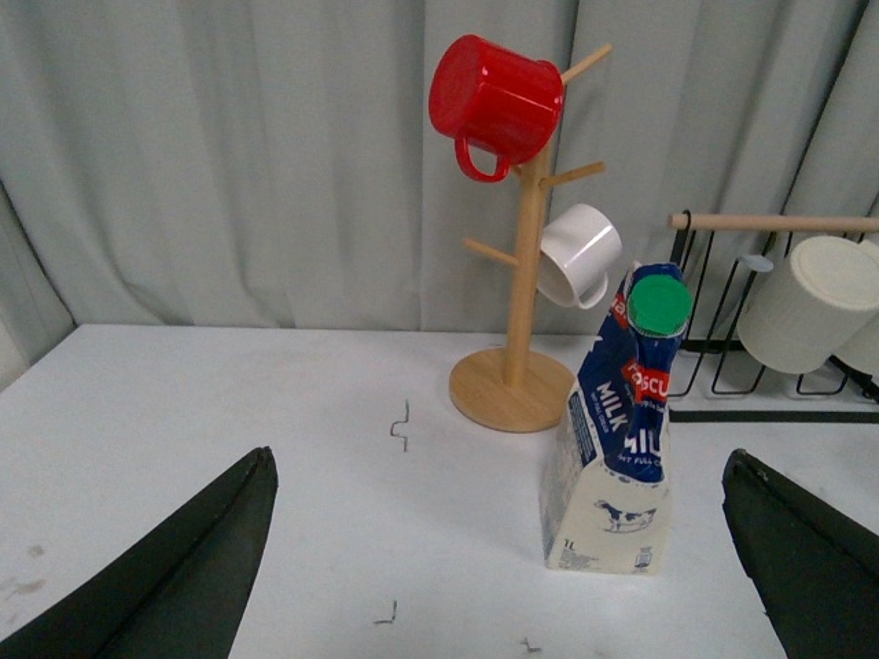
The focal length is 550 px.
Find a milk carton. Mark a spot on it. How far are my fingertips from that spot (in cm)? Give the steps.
Where the fingertips would meet: at (487, 454), depth ≈ 10.2 cm
Milk carton: at (618, 440), depth ≈ 30.3 cm
Forward = object depth - fingertip depth = 30.3 - 10.2 = 20.1 cm
Right of the fingertips ≈ 9.0 cm
Down from the fingertips ≈ 3.5 cm
Total distance = sqrt(forward^2 + right^2 + down^2) = sqrt(20.1^2 + 9.0^2 + 3.5^2) = 22.3 cm
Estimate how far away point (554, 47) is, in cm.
45.4
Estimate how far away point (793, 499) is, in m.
0.08
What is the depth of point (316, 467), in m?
0.46
